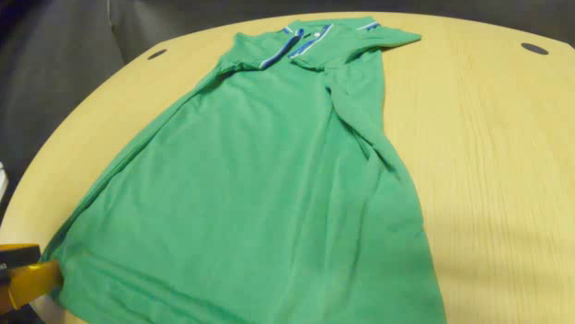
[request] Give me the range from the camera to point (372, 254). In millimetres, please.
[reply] 164 millimeters
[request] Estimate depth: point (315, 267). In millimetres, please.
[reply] 168 millimeters
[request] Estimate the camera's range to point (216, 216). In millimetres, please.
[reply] 216 millimeters
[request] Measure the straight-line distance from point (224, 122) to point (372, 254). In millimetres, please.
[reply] 212 millimeters
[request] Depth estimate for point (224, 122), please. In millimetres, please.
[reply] 302 millimeters
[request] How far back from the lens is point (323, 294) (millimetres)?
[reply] 154 millimeters
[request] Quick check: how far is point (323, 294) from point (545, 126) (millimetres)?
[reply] 280 millimeters
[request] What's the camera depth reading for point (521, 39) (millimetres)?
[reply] 406 millimeters
